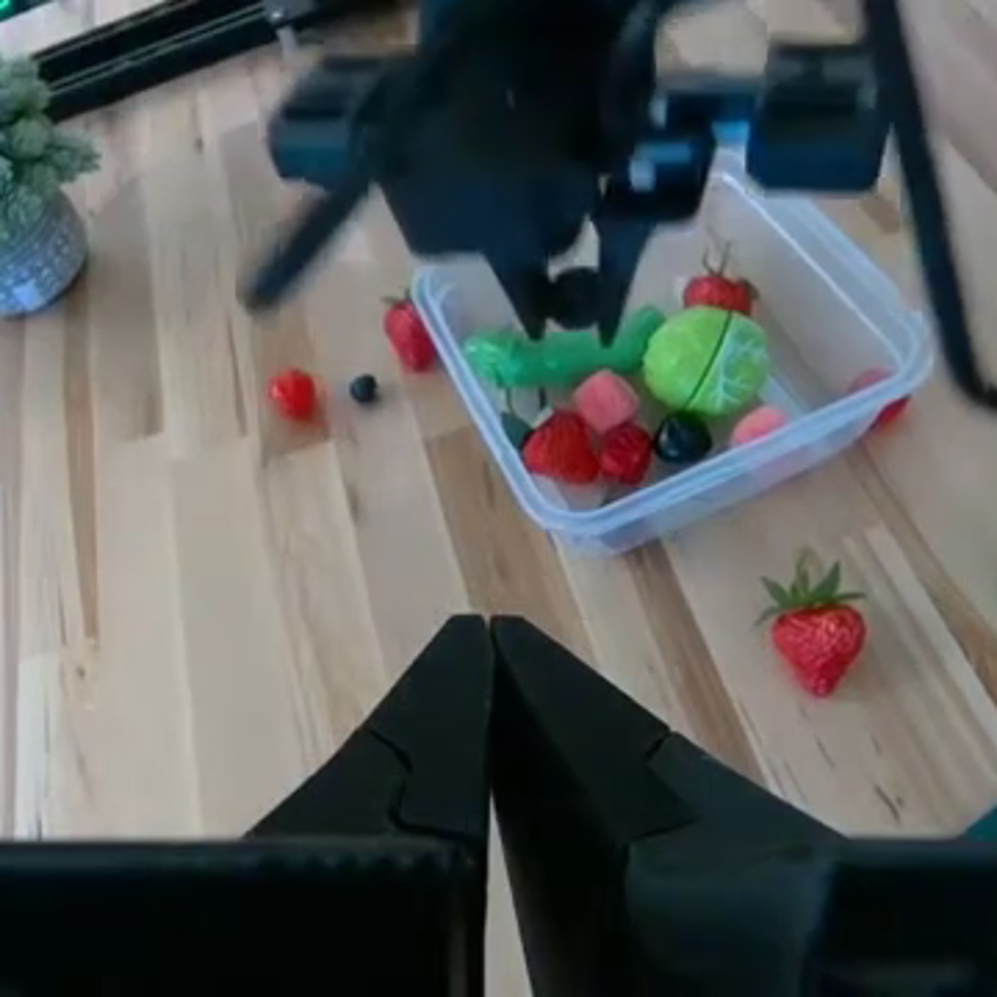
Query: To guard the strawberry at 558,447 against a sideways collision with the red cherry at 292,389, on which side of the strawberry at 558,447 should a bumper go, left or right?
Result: Left
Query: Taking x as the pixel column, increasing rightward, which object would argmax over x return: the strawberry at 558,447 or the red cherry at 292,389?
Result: The strawberry
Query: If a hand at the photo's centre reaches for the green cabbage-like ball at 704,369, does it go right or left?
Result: Right
